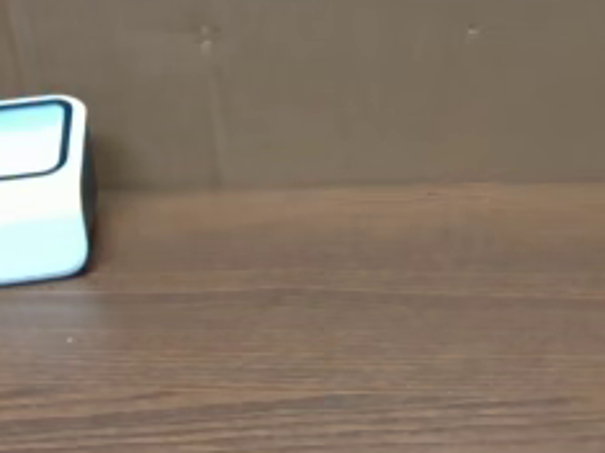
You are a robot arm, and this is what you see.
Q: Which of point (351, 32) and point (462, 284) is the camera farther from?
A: point (351, 32)
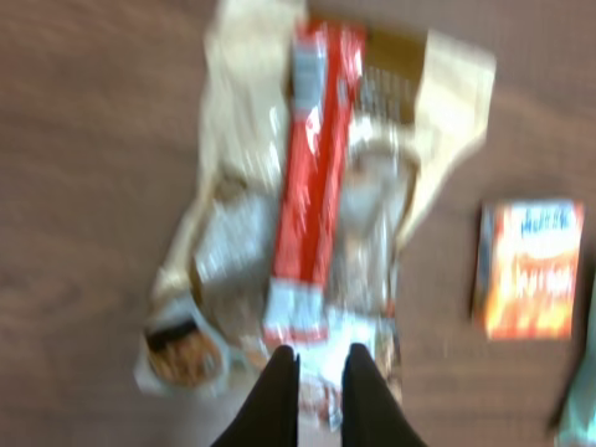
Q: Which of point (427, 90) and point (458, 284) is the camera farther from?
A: point (458, 284)
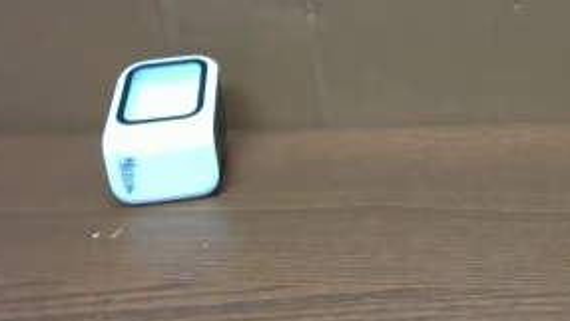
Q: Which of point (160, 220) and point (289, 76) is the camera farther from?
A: point (289, 76)
